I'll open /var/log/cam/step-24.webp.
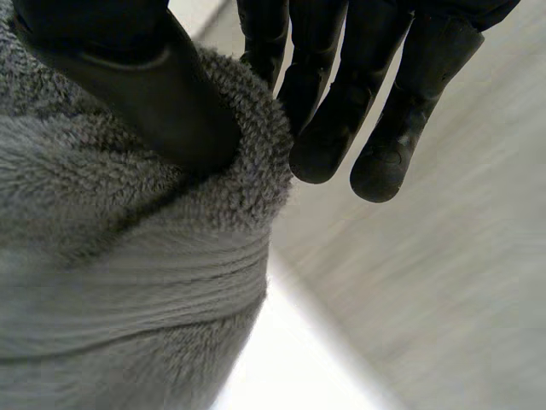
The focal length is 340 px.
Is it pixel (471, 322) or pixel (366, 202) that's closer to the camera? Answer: pixel (471, 322)
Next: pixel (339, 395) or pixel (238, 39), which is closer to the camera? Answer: pixel (339, 395)
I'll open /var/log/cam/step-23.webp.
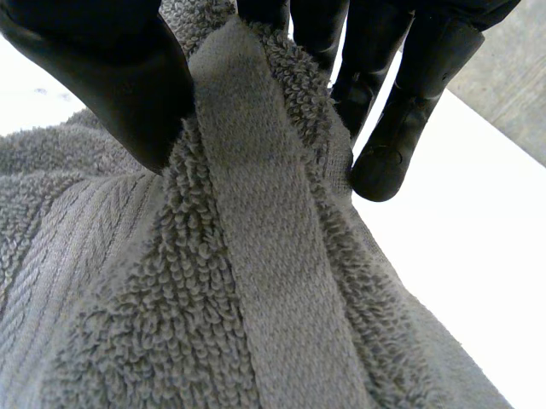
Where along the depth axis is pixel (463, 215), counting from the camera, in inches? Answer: 17.5
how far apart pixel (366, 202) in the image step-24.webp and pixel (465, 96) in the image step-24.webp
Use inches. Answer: 9.2
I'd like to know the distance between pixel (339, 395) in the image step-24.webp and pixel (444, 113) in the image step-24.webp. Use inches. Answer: 18.8
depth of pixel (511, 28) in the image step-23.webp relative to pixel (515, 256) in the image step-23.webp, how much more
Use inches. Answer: 6.0
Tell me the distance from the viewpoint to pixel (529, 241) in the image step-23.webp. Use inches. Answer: 16.9
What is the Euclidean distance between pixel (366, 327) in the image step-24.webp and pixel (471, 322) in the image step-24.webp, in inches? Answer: 6.1
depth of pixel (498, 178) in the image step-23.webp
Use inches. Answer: 19.9
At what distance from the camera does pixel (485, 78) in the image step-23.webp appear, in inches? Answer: 23.8
